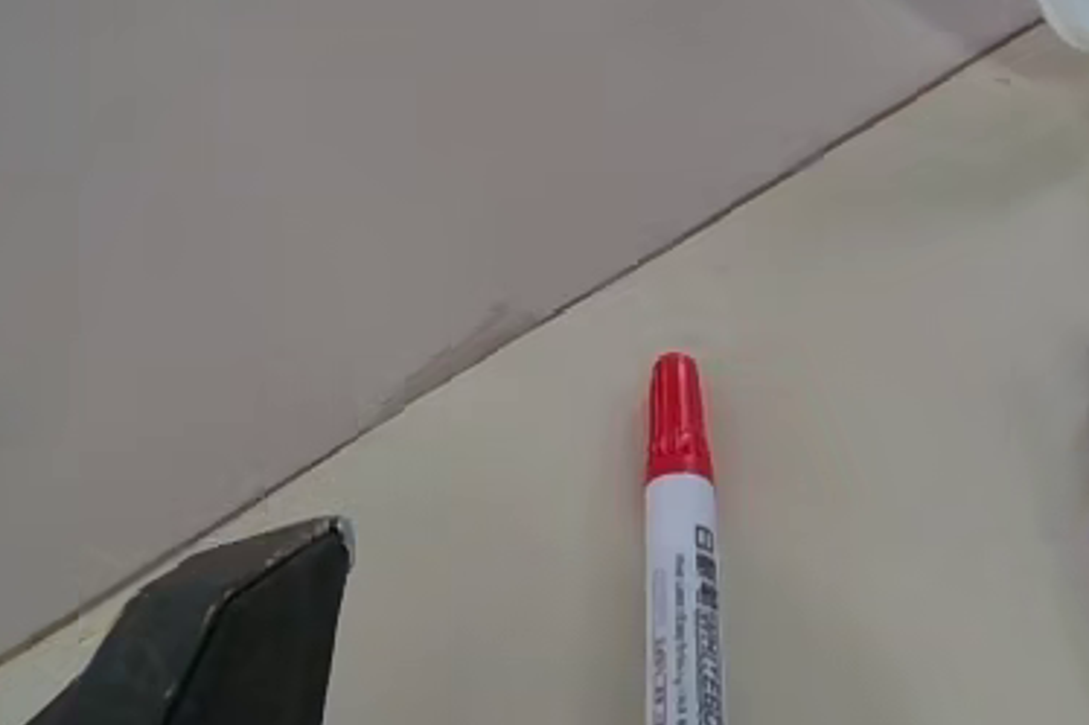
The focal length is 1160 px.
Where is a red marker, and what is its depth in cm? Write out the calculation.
Pixel: (685, 688)
Edge pixels: (648, 694), (724, 694)
Span in pixels = 724 − 648 = 76 px
Physical span ≈ 1.3 cm
Depth = focal length × physical span ÷ span in pixels = 1160 × 1.3 ÷ 76 = 19.8 cm
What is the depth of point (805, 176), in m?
0.279
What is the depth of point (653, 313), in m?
0.257
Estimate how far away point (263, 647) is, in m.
0.082
